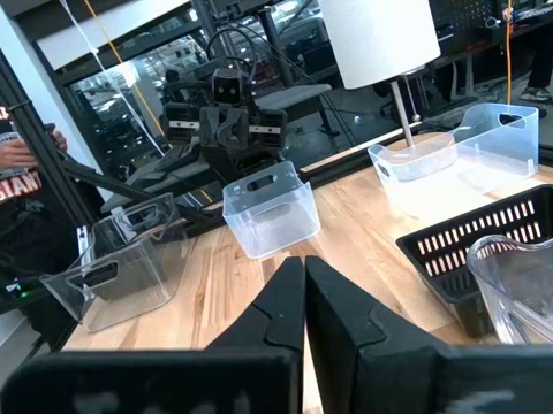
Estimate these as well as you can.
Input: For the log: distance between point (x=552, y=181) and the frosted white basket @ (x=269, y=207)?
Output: Roughly 36.6 cm
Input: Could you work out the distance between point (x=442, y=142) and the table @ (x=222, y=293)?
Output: Roughly 44.5 cm
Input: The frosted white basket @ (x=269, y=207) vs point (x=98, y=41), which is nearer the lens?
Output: The frosted white basket @ (x=269, y=207)
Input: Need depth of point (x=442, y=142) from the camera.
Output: Roughly 63.4 cm
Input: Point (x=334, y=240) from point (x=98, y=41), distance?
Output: Roughly 389.0 cm
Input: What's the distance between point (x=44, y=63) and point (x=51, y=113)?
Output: Roughly 53.8 cm
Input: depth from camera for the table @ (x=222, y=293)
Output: Roughly 51.2 cm
